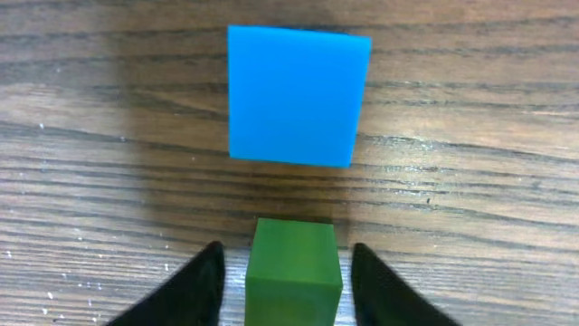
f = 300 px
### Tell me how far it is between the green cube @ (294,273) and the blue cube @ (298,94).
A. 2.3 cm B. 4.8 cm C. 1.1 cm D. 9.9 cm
B

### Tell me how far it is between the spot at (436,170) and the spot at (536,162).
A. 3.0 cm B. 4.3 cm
A

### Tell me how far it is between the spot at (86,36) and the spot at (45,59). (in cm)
1.5 cm.

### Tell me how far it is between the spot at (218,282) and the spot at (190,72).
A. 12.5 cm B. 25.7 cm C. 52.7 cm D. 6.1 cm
D

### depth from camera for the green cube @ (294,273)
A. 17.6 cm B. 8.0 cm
B

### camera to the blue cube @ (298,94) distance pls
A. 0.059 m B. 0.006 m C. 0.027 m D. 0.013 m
A

